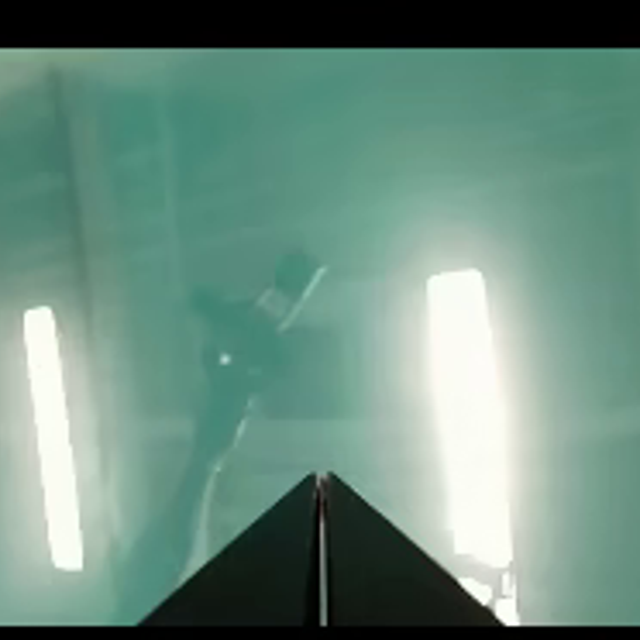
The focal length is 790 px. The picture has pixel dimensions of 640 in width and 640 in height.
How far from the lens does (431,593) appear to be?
11.2cm

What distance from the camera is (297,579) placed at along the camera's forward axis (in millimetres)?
114

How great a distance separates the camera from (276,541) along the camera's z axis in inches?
5.06

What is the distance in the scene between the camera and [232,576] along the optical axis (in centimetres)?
11.4

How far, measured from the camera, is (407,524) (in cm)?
37.7

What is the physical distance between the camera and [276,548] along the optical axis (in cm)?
12.5

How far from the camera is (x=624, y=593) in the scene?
13.07 inches

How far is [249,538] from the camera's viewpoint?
131 millimetres
